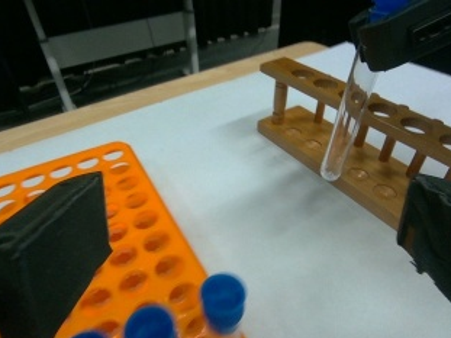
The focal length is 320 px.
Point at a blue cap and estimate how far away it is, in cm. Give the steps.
Location: (222, 292)
Opposite edges: (204, 305), (244, 300)
Size in the image = √((244 − 204)² + (305 − 300)²) = 40 px
Real size ≈ 1.4 cm
Distance from the camera = focal length × real size ÷ size in the image = 320 × 1.4 ÷ 40 = 11.2 cm
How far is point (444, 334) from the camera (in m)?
0.20
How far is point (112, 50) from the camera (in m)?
1.64
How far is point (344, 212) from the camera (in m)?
0.28
